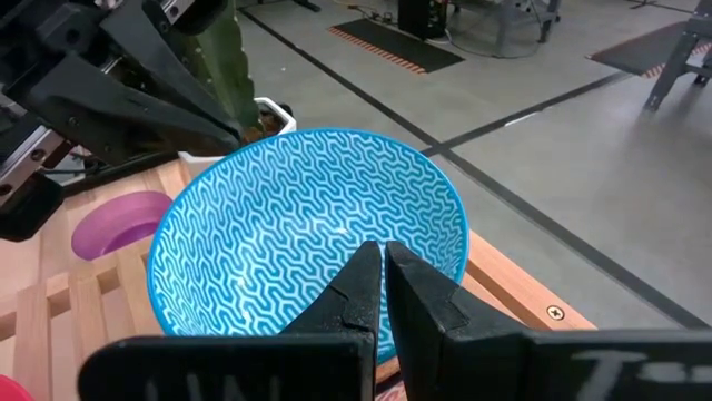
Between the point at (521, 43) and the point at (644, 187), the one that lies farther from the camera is the point at (521, 43).
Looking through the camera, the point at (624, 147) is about one hundred ninety-six centimetres away.
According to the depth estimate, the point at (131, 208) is forty-nine centimetres from the camera.
